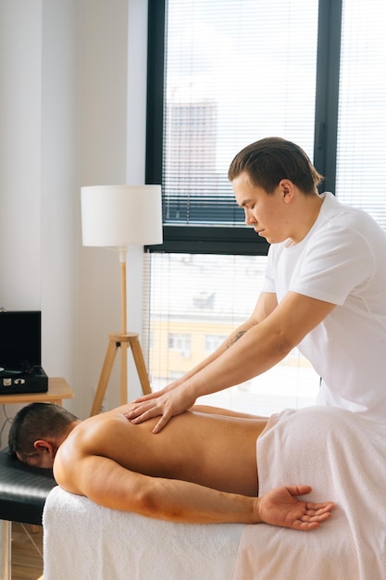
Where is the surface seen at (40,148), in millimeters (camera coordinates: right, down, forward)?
(-670, -619, 3090)

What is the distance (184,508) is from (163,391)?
521mm

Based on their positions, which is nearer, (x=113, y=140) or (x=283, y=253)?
(x=283, y=253)

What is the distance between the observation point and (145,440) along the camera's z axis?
1731mm

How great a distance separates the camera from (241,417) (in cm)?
196

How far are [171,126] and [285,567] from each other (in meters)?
2.72

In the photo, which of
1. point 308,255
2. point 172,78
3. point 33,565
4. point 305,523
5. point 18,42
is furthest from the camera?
point 172,78

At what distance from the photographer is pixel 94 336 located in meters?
3.61

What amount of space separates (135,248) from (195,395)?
6.38 ft

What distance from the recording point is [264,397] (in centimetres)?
373

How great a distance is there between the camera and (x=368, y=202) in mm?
3543

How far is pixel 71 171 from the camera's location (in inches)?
135

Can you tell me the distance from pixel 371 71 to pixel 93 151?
144 cm

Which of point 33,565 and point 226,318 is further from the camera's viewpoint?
point 226,318

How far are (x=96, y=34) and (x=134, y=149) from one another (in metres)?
0.58

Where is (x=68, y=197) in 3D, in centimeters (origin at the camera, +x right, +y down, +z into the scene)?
(-60, -44, 340)

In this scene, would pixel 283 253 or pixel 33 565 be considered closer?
pixel 283 253

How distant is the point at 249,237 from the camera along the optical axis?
3.65 m

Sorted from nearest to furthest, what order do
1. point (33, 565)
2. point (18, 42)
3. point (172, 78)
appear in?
point (33, 565) → point (18, 42) → point (172, 78)

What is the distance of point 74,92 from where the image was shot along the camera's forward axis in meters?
3.44

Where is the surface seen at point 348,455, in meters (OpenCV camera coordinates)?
(0.34, 0.37, 1.56)

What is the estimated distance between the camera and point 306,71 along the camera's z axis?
3.57m

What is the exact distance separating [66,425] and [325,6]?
259 cm
